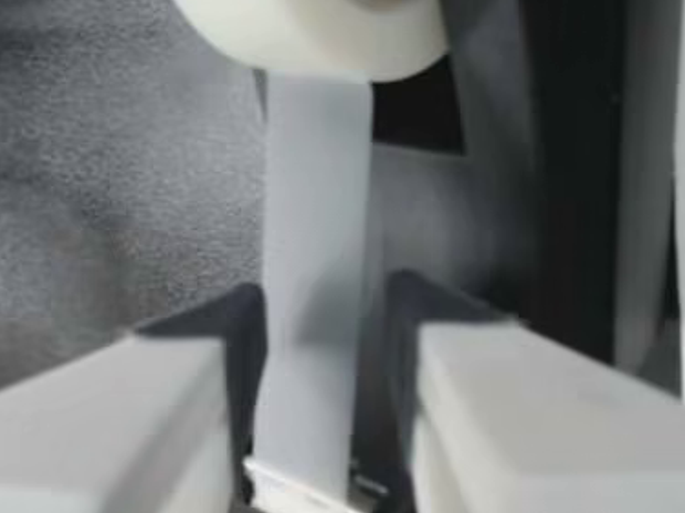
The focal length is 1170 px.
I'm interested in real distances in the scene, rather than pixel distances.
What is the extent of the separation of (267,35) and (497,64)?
30 mm

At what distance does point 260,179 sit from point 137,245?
0.057m

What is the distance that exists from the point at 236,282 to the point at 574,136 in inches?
5.14

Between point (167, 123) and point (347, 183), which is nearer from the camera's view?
point (347, 183)

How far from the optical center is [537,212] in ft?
0.512

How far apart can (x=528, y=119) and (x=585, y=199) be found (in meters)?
0.016

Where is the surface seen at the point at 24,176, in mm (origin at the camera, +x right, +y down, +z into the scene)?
(-88, -22, 321)

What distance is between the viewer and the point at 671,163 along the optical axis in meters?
0.182

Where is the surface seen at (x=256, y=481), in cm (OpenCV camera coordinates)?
(-1.3, 3.4, 17.6)

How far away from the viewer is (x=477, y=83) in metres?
0.154

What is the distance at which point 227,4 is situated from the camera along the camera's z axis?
0.142 metres

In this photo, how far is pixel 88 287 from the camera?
0.320 m

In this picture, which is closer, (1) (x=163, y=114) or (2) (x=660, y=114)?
(2) (x=660, y=114)

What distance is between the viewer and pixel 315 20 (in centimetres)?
14.2

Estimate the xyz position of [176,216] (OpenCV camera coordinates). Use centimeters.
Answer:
(-4.0, -1.0, 27.8)

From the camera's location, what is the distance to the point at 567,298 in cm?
16.5

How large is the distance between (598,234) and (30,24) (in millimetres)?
180

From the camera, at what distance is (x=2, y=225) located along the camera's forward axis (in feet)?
1.120

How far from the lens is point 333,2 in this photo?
0.143 meters

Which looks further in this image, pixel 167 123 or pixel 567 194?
pixel 167 123
